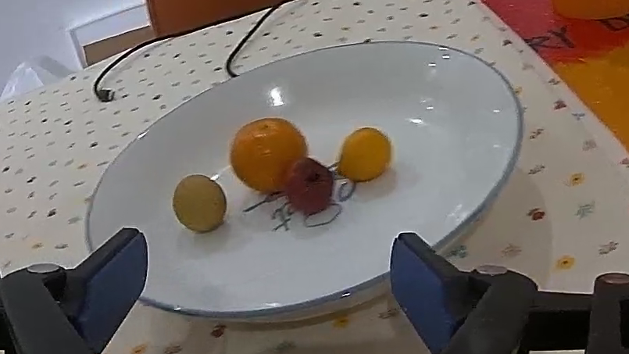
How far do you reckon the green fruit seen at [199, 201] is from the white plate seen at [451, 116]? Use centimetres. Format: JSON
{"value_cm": 13.0}
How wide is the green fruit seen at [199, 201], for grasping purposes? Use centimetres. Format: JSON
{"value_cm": 2.6}
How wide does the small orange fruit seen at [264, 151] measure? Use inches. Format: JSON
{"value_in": 1.3}
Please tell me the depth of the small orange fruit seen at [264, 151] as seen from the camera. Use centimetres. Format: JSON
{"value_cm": 28.3}
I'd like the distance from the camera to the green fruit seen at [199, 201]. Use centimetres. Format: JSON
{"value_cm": 27.8}
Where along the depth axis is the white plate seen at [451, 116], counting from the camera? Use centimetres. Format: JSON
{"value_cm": 28.0}
